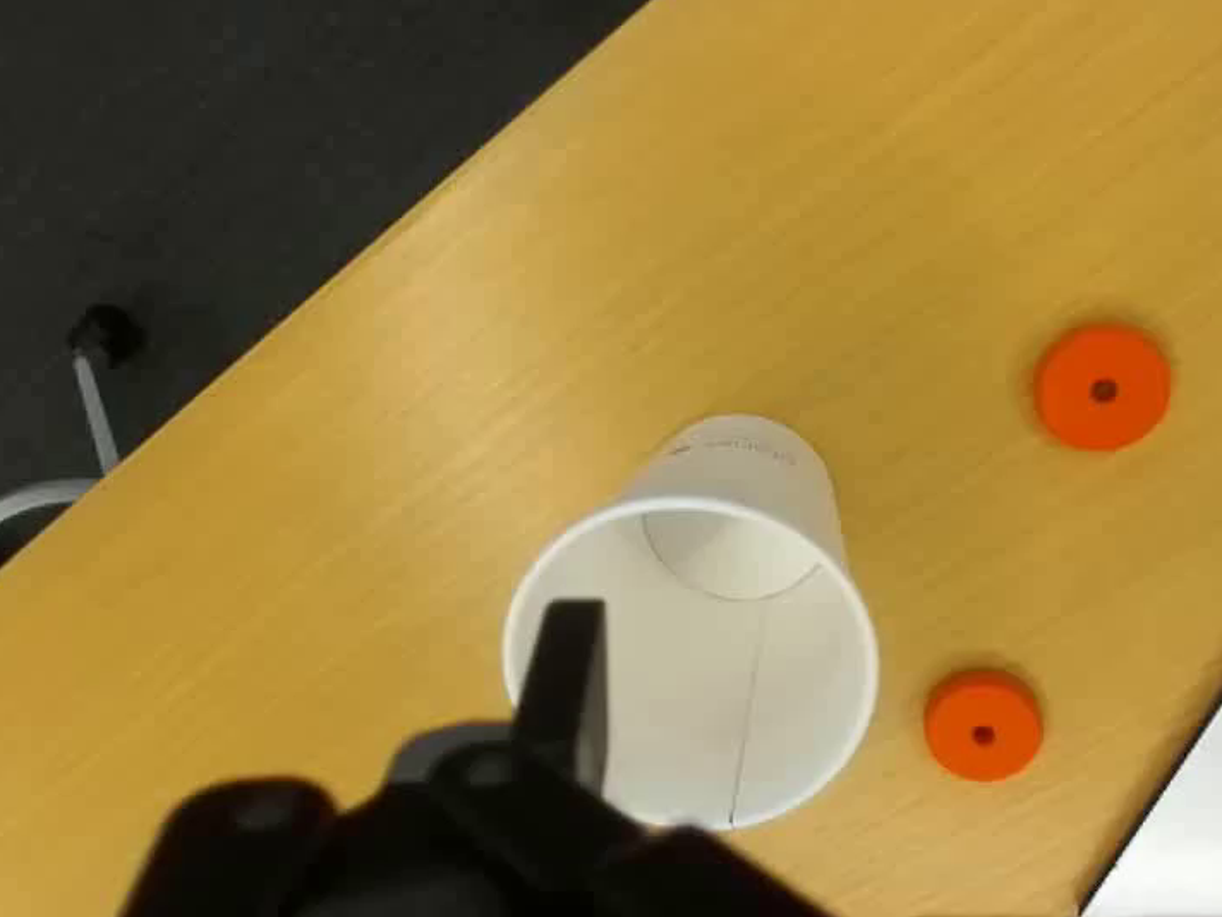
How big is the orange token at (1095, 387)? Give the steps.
Real size: about 3.7 cm
Edges: (1035, 387), (1169, 387)
Apparent size = 1169 - 1035 = 134 px
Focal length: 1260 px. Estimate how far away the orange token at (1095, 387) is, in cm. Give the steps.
Distance from the camera = focal length * real size / apparent size = 1260 * 3.7 / 134 = 34.8 cm
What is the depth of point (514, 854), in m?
0.103
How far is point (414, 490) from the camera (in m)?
0.410
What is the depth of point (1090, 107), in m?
0.340
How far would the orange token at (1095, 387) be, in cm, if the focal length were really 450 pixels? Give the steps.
Distance from the camera = focal length * real size / apparent size = 450 * 3.7 / 134 = 12.4 cm
